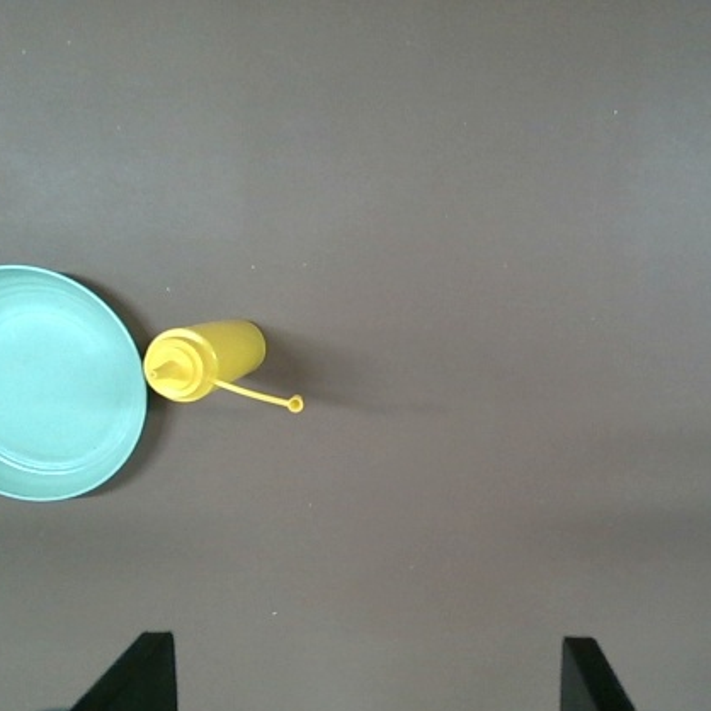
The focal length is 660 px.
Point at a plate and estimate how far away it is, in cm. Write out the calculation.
Position in the image: (26, 381)
Edges: (27, 267), (27, 499)
Span in the image = 499 - 267 = 232 px
True span ≈ 19.6 cm
Distance from the camera = focal length * true span / span in the image = 660 * 19.6 / 232 = 55.8 cm
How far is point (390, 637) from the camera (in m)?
0.610
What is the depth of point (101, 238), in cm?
54.3
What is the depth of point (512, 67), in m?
0.513
